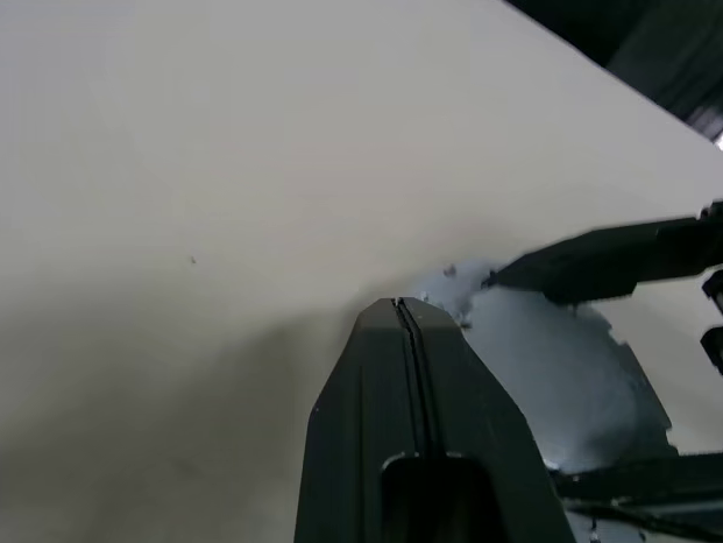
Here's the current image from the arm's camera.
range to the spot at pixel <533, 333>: 14.9 centimeters
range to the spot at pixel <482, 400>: 6.3 centimeters
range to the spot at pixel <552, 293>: 15.9 centimeters
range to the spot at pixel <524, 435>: 6.1 centimeters
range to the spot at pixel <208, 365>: 14.5 centimeters
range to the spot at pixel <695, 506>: 10.1 centimeters
